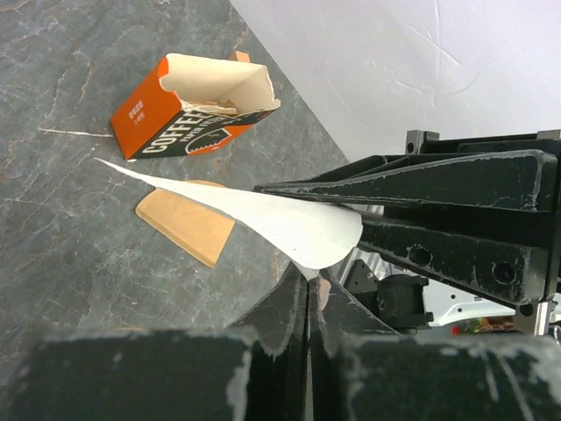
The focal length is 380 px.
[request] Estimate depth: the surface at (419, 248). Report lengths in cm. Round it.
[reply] 15
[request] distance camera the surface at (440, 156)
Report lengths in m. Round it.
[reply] 0.16
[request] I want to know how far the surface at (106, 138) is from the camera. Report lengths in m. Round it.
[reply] 0.44
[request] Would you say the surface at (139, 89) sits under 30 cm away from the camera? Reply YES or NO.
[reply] NO
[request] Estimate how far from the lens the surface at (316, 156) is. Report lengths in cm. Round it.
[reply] 68
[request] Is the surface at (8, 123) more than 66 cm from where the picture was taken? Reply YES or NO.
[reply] NO
